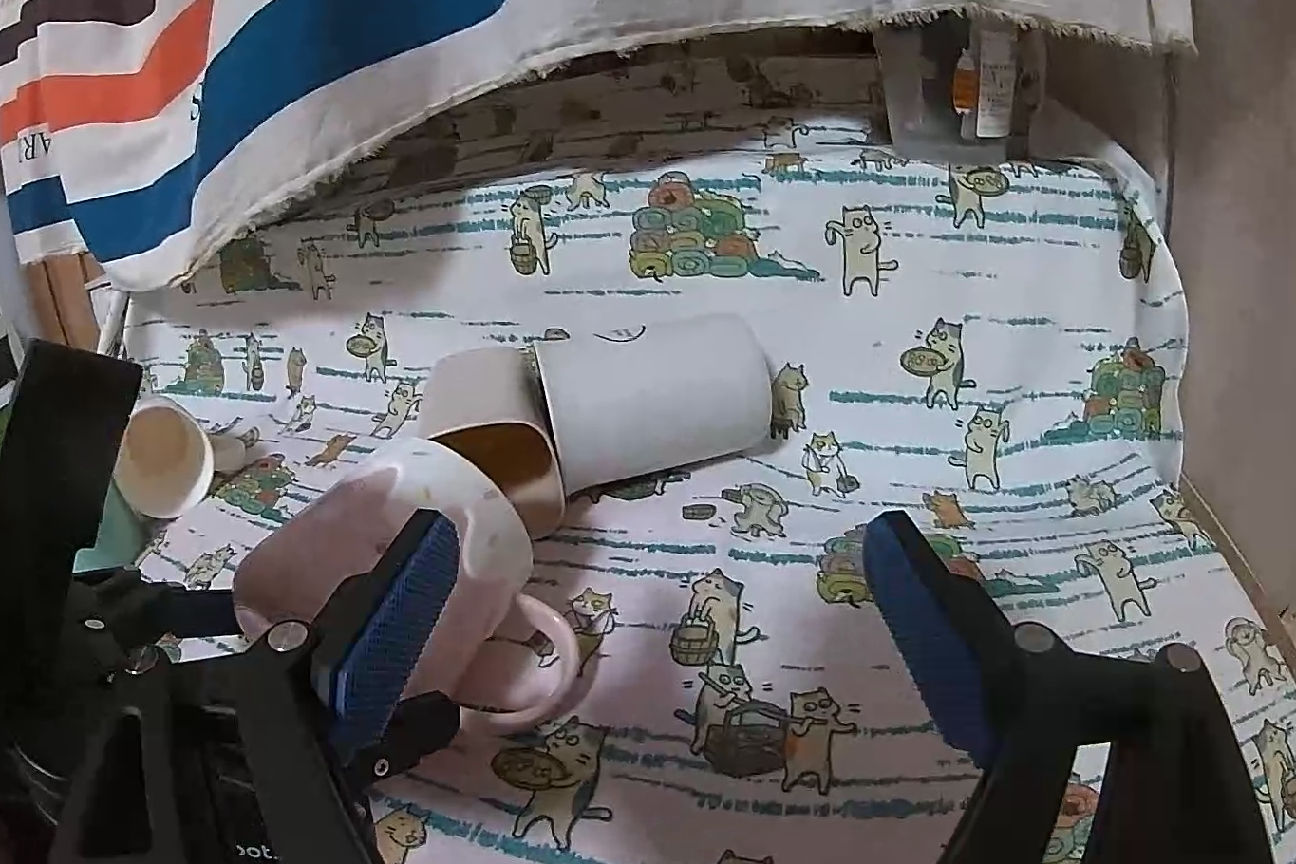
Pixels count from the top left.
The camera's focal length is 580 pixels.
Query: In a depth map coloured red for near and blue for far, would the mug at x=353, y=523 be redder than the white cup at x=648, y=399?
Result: Yes
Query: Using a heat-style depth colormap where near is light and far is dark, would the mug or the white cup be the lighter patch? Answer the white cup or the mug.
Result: The mug
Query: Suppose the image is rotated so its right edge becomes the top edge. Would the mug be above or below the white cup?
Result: Below
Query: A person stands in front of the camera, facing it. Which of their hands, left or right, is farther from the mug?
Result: Left
